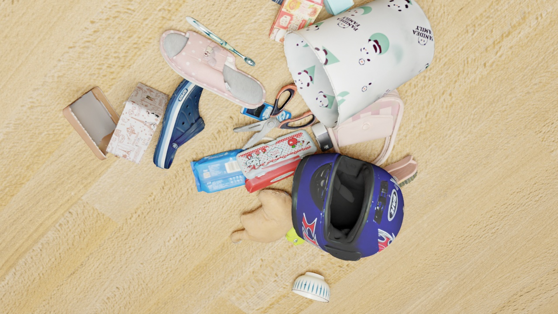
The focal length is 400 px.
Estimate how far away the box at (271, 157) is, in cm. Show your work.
Opposite edges: (242, 173), (314, 144)
Physical size ≈ 19.9 cm
Apparent size = √((314 − 242)² + (173 − 144)²) = 78 px
Depth = focal length × physical size ÷ apparent size = 400 × 19.9 ÷ 78 = 102.1 cm
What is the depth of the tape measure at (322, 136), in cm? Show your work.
Opposite edges: (316, 123), (328, 150)
Physical size ≈ 7.4 cm
Apparent size = √((328 − 316)² + (150 − 123)²) = 30 px
Depth = focal length × physical size ÷ apparent size = 400 × 7.4 ÷ 30 = 98.7 cm
